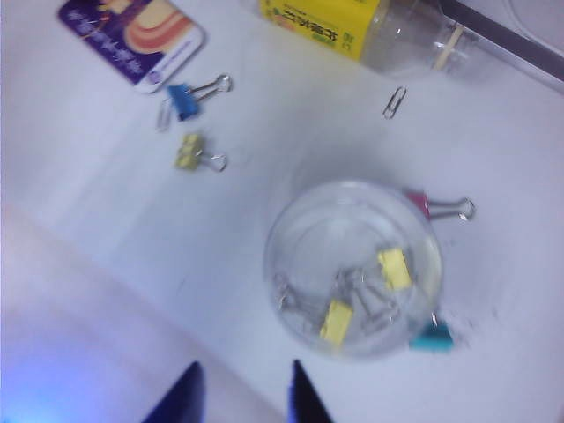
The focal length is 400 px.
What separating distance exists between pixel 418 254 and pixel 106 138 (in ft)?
0.813

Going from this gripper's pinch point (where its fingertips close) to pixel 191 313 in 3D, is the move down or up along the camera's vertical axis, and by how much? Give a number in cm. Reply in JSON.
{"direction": "down", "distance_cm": 3.5}

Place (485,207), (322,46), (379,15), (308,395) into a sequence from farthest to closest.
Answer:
(322,46) → (485,207) → (379,15) → (308,395)

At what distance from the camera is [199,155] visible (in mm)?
303

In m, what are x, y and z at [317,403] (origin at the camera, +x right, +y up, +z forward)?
(0.006, -0.039, 0.081)

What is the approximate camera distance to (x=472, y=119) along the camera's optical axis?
301mm

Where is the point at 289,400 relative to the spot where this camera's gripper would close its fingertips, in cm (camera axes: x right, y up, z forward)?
(1.0, -8.9, 17.2)

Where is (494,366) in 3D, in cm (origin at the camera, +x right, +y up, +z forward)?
(13.7, -10.3, 26.5)

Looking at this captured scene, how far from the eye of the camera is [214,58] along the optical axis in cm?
31.9

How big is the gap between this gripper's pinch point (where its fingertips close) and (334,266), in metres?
0.192

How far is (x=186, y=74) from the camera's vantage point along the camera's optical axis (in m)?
0.317

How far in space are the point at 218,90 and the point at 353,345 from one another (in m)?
0.214

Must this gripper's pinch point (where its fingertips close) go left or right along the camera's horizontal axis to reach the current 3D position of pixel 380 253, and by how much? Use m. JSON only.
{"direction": "right", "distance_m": 0.074}

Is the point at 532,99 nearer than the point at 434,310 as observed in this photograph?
No

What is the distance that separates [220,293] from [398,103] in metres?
0.193

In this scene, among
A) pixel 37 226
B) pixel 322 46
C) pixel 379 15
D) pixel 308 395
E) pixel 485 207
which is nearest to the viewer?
pixel 308 395

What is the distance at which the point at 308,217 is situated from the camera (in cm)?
29.1

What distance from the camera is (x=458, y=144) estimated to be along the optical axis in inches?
11.68

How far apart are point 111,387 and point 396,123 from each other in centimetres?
30.9

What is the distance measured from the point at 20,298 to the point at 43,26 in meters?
0.229

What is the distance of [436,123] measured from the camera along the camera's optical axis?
0.301m

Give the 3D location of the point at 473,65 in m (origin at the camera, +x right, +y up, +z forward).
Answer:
(0.143, 0.111, 0.310)

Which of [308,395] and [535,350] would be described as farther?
[535,350]

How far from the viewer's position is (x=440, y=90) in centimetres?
30.7

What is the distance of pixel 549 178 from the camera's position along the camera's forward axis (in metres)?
0.289

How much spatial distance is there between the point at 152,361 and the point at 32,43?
0.279 metres

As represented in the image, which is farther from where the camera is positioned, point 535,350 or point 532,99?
point 532,99
